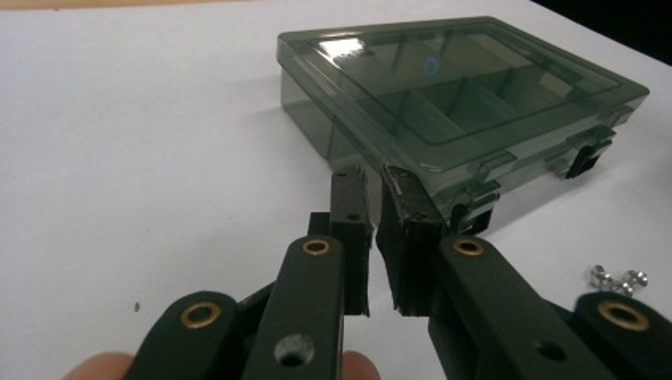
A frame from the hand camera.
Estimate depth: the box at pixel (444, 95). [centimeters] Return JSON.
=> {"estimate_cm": 21.1}
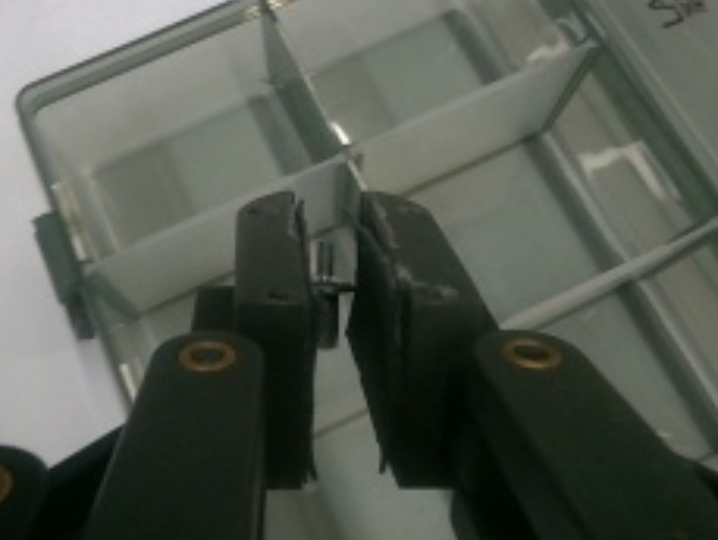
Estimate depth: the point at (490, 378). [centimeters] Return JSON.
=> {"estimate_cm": 7.2}
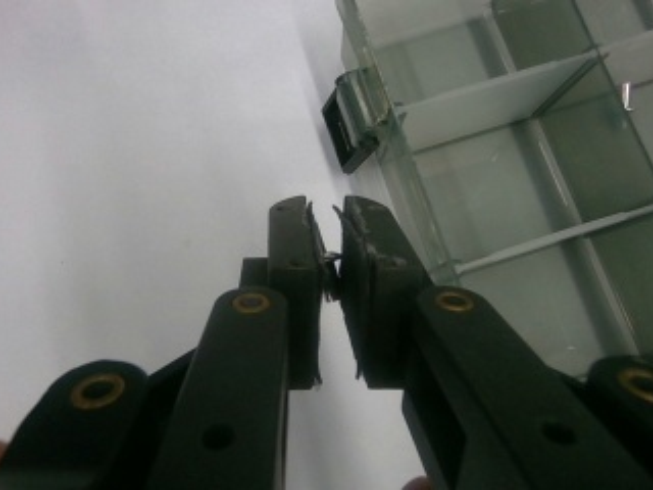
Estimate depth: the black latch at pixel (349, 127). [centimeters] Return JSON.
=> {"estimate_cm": 14.9}
